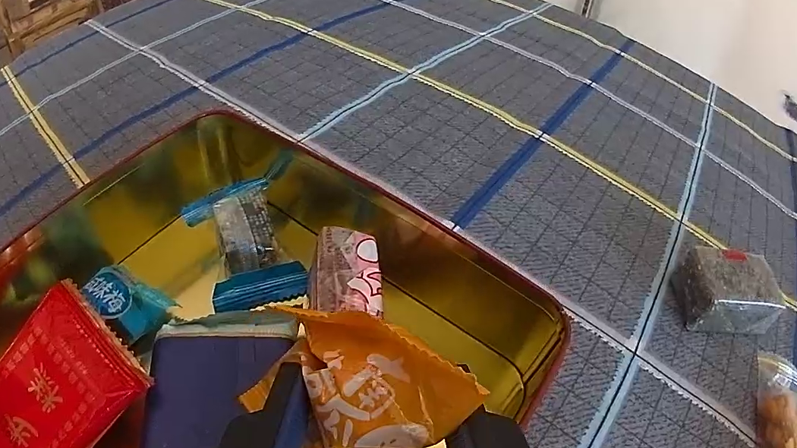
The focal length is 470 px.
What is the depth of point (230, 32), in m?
0.358
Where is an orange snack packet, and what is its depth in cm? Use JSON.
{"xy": [383, 396], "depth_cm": 10.2}
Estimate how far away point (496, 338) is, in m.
0.170
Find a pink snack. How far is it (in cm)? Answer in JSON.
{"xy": [345, 276], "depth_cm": 16.0}
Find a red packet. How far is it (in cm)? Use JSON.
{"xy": [63, 379], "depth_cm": 13.0}
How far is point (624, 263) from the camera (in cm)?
21.3
